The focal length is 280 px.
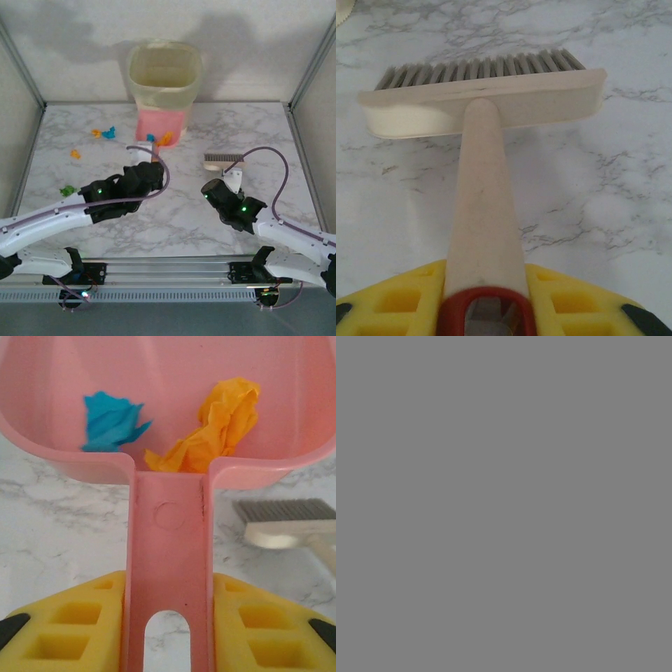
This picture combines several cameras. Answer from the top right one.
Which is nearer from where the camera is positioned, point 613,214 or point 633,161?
point 613,214

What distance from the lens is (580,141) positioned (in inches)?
10.46

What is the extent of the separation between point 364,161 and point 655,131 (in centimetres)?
27.8

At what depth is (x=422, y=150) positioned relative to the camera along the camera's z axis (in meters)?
0.248

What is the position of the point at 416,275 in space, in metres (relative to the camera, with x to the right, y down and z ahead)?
(-0.026, 0.032, 0.079)

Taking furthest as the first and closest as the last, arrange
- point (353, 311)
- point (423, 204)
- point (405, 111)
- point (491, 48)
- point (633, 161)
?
point (491, 48)
point (633, 161)
point (423, 204)
point (405, 111)
point (353, 311)

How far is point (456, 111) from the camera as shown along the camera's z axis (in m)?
0.161

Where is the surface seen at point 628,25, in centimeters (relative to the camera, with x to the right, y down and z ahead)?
(15.3, -17.6, 35.0)

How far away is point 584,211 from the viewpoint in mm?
235

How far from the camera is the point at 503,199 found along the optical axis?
96 mm

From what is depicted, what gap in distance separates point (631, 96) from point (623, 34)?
0.099m

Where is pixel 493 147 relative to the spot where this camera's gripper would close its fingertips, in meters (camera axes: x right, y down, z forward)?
(0.001, -0.046, 0.027)

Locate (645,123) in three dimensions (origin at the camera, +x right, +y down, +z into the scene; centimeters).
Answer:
(14.0, -4.4, 28.2)

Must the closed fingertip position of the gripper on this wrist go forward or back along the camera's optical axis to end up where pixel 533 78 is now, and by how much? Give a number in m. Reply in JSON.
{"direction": "forward", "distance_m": 0.073}

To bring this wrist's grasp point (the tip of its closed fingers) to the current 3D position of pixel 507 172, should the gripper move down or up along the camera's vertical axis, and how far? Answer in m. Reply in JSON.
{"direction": "up", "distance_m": 0.035}

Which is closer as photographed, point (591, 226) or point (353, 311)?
point (353, 311)

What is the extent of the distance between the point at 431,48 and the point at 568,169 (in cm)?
20.4

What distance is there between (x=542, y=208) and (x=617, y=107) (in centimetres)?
13.9

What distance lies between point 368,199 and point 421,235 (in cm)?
5.6

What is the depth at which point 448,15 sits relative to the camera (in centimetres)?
33.6

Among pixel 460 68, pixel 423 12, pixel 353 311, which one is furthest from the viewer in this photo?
pixel 423 12

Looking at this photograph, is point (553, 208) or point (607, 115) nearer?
point (553, 208)

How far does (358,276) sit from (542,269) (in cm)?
17.0

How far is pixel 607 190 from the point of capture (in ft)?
0.804

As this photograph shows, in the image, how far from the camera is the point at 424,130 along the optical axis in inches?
6.61

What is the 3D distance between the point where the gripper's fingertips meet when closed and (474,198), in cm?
2.7

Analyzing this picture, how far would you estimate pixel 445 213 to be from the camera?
22.4 centimetres
